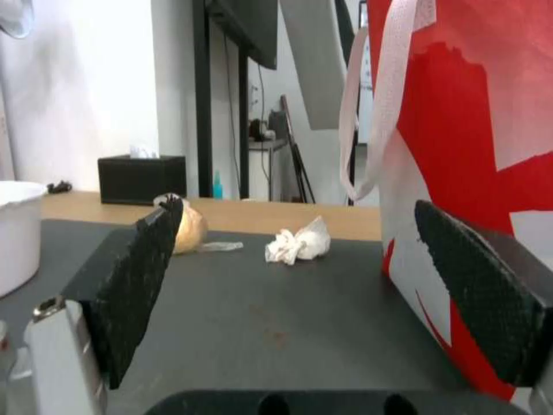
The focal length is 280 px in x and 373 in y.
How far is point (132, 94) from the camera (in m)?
0.85
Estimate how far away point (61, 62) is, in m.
0.86
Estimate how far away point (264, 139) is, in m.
2.09
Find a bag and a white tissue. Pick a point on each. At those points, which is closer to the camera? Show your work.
Bag: at (461, 136), depth ≈ 18.6 cm
White tissue: at (310, 242), depth ≈ 47.7 cm
Comparison: 18.6 < 47.7
Answer: bag
